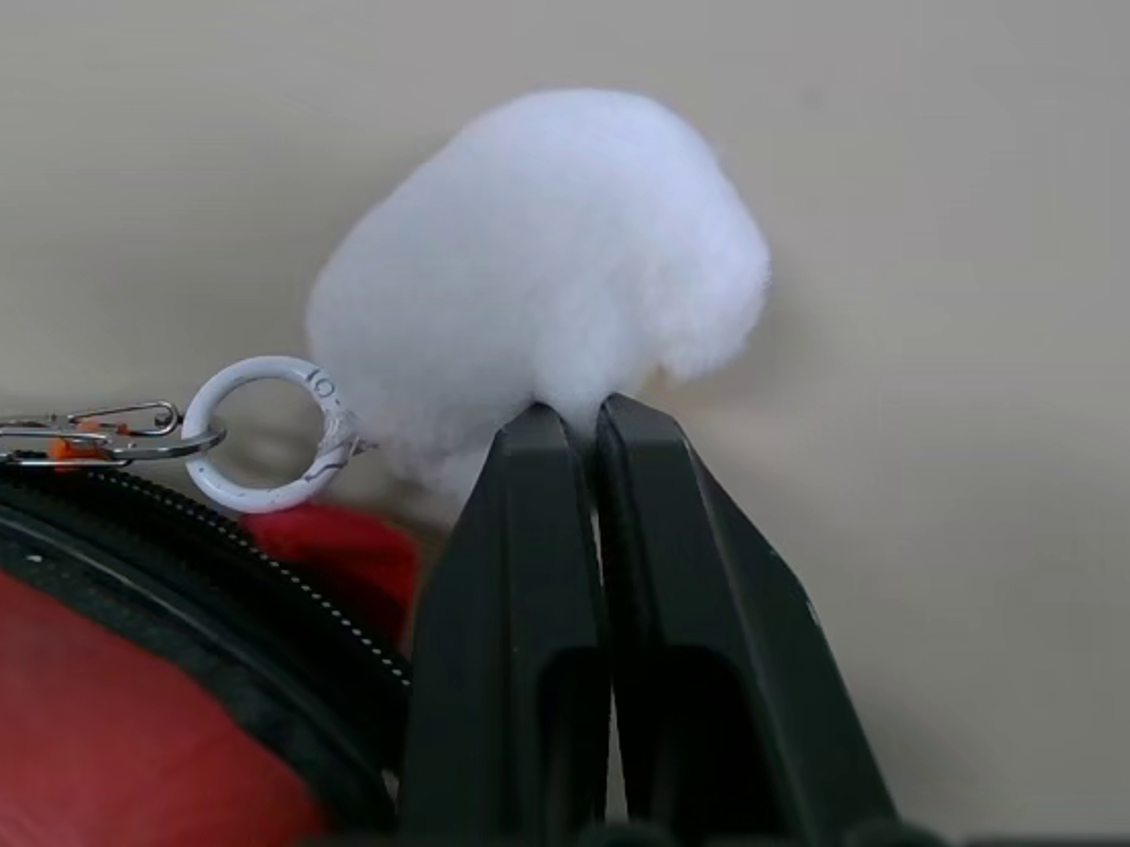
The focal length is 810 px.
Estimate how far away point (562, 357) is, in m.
0.088
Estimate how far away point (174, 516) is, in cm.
10.0
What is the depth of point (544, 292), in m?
0.093
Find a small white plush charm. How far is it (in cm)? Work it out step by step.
Position in the image: (573, 251)
Edge pixels: (335, 380), (724, 176)
Size in pixels = sqrt((724 - 335)^2 + (380 - 176)^2) = 439 px
True size: about 5.6 cm
Distance = focal length * true size / size in pixels = 810 * 5.6 / 439 = 10.3 cm
